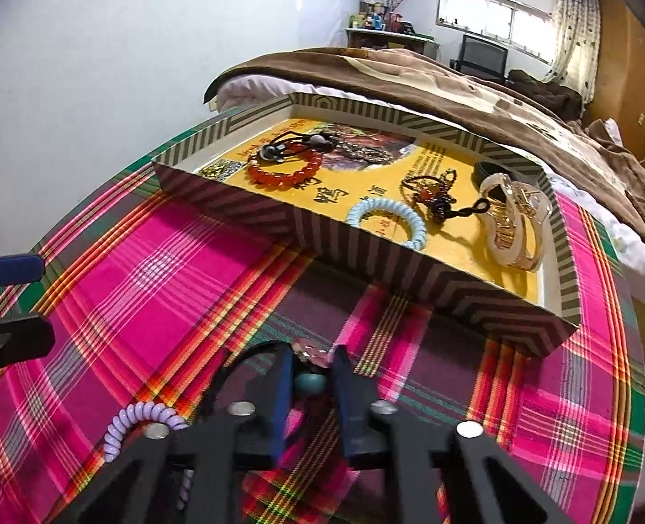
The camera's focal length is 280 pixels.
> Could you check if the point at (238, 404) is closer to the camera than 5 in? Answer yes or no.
yes
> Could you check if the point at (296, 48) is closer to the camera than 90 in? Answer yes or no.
yes
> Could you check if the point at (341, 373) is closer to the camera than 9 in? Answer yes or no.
yes
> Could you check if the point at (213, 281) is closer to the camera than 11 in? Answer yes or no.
yes
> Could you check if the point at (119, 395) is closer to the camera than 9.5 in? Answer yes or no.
yes
